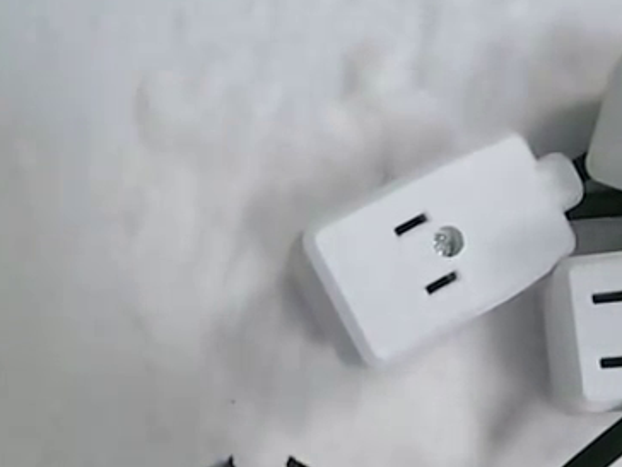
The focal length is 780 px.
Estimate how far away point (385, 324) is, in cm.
12.1
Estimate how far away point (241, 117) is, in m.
0.15
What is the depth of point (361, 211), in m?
0.12
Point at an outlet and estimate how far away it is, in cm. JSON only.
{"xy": [443, 269], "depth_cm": 12.4}
